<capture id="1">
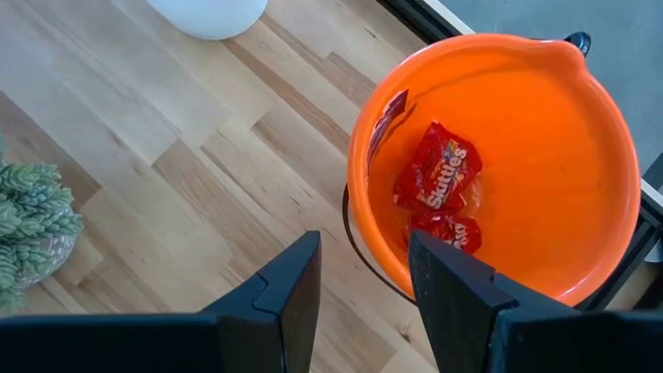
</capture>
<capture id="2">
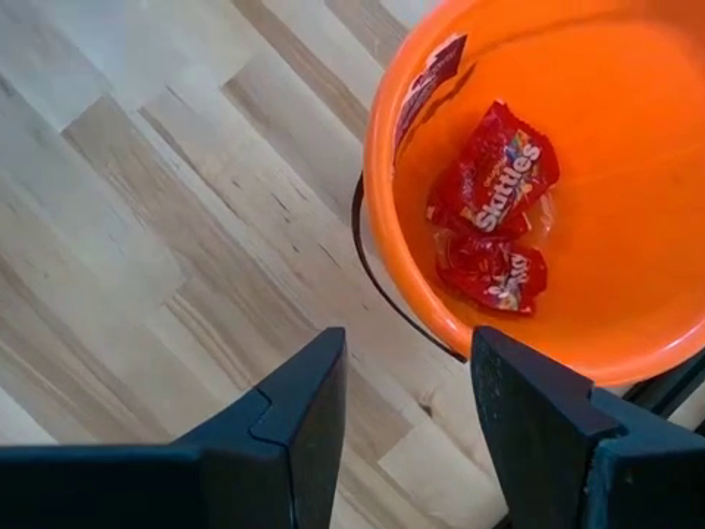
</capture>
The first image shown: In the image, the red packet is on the right.
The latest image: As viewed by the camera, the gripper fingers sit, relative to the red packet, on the left.
